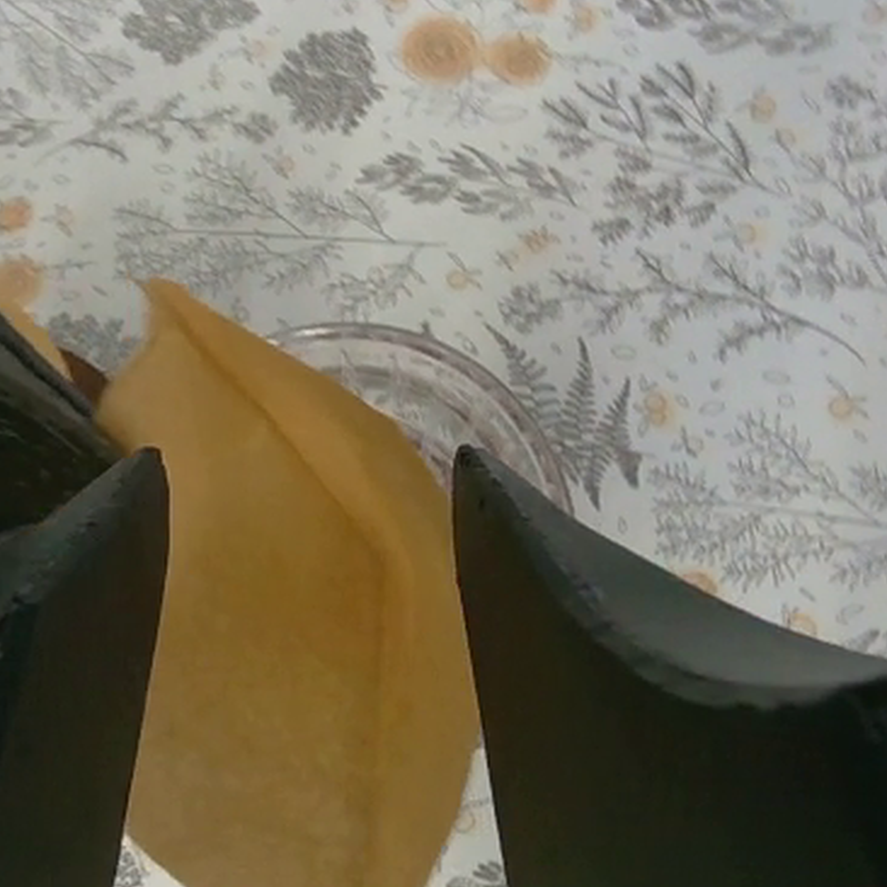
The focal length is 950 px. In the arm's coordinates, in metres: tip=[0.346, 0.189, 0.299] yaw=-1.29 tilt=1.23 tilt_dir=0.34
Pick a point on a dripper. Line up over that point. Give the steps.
Dripper: at (464, 403)
Where the gripper would land: (349, 534)
Error right in the picture ≈ 0.026 m
Error up in the picture ≈ 0.096 m
Picture right, in the arm's axes = (cos(yaw), sin(yaw)) = (cos(-1.29), sin(-1.29)) = (0.277, -0.961)
Picture up, in the arm's axes = (-sin(yaw), cos(yaw)) = (0.961, 0.277)
Move = error right × picture right + error up × picture up = 0.026 × (0.277, -0.961) + 0.096 × (0.961, 0.277) = (0.099, 0.002) m
Target = tip + move = (0.346, 0.189) + (0.099, 0.002) = (0.445, 0.191) m
Distance to move = √(0.099² + 0.002²) = 0.099 m
Lined up to begin with (within 0.02 m)? 0.099 ≥ 0.02, so no
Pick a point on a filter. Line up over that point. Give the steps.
Filter: at (282, 657)
Where the gripper would land: (349, 534)
Error right in the picture ≈ -0.014 m
Error up in the picture ≈ -0.025 m
Picture right, in the arm's axes = (cos(yaw), sin(yaw)) = (cos(-1.29), sin(-1.29)) = (0.277, -0.961)
Picture up, in the arm's axes = (-sin(yaw), cos(yaw)) = (0.961, 0.277)
Move = error right × picture right + error up × picture up = -0.014 × (0.277, -0.961) + (-0.025) × (0.961, 0.277) = (-0.028, 0.007) m
Target = tip + move = (0.346, 0.189) + (-0.028, 0.007) = (0.318, 0.196) m
Distance to move = √((-0.028)² + 0.007²) = 0.029 m
Lined up to begin with (within 0.02 m)? 0.029 ≥ 0.02, so no
